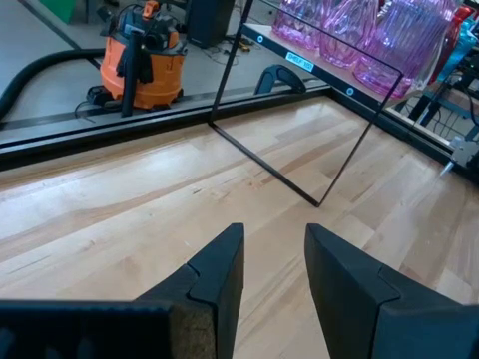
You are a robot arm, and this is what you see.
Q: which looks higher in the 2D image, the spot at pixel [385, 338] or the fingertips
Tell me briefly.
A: The fingertips are higher in the 2D image.
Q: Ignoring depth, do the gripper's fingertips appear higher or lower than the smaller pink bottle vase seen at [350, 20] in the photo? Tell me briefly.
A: In the photo, the gripper's fingertips appear lower than the smaller pink bottle vase seen at [350, 20].
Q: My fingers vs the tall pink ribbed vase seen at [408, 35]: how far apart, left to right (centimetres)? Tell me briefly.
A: It comes to 15.0 cm right.
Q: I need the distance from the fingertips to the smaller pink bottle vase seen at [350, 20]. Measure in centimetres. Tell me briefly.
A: Something like 33.0 cm.
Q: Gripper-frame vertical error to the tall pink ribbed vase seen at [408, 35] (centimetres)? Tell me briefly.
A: I'd say 8.5 cm up.
